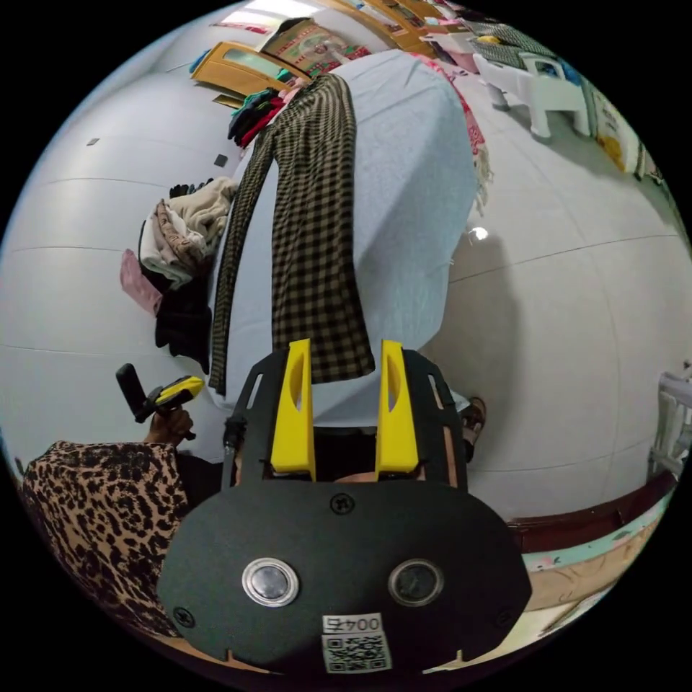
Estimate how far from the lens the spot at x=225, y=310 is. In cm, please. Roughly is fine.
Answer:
Roughly 60 cm from the viewpoint.
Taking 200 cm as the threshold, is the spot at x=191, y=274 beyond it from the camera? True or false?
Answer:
false
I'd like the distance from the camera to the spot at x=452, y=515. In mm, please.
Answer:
About 40 mm.
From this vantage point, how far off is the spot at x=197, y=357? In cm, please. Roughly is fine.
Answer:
Close to 79 cm.
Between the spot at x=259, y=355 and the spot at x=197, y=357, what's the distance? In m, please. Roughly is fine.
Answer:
Close to 0.57 m.
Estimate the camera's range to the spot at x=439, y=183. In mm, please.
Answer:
I'd estimate 232 mm.
